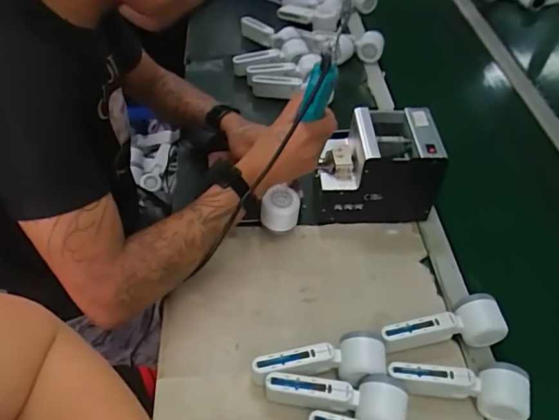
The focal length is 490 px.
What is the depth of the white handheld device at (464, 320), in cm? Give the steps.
Edge pixels: (386, 352), (500, 310)
Physical size ≈ 16.5 cm
Size in pixels = √((500 − 386)² + (352 − 310)²) = 121 px
Depth = focal length × physical size / size in pixels = 490 × 16.5 / 121 = 66.8 cm
